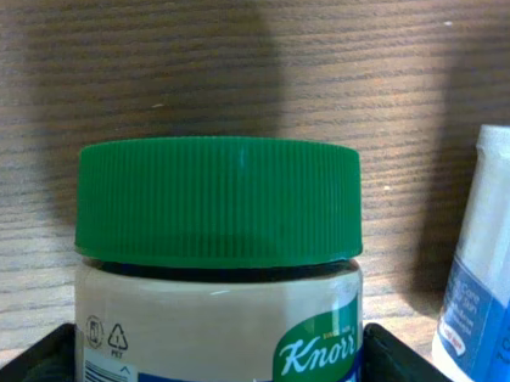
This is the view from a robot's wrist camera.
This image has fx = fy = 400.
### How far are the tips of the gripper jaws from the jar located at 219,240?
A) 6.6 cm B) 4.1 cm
B

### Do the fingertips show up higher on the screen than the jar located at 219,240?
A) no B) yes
A

